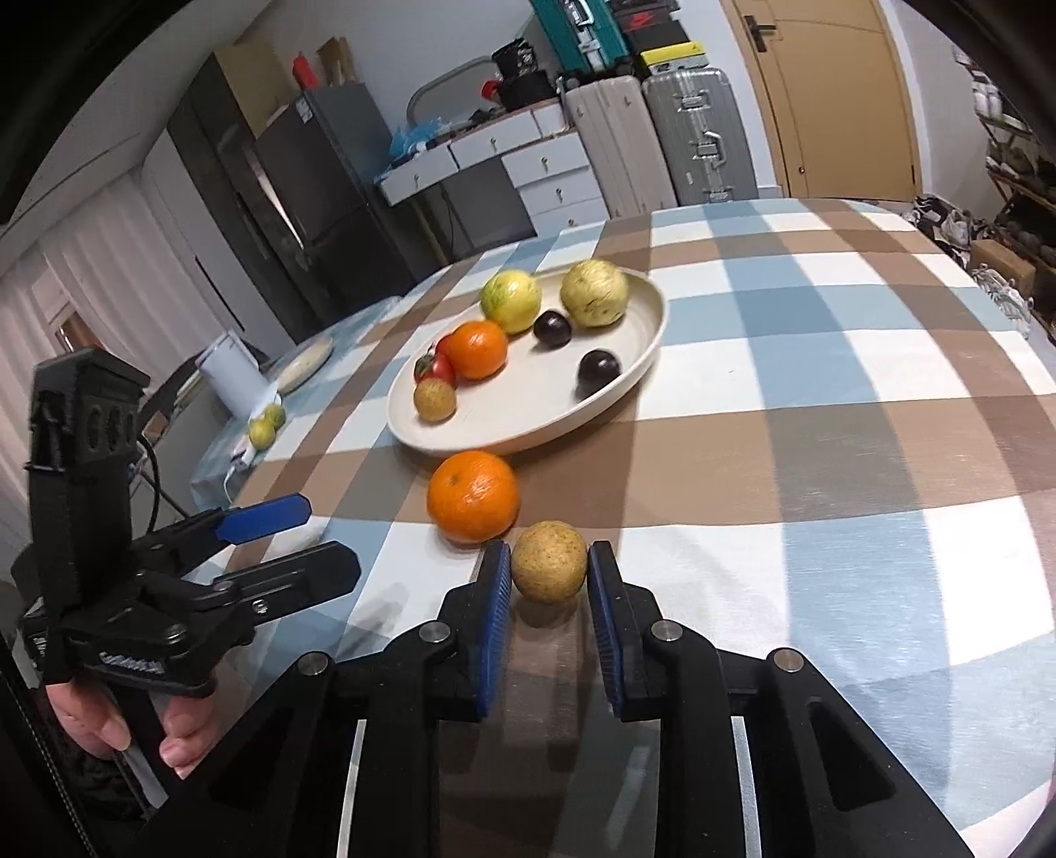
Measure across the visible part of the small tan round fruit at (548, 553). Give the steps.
Physical span: about 2.6 cm
Opposite edges: (548, 521), (548, 604)
Span in the image = 604 - 521 = 83 px
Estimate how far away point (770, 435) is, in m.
0.16
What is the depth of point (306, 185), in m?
1.49
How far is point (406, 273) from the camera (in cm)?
186.4
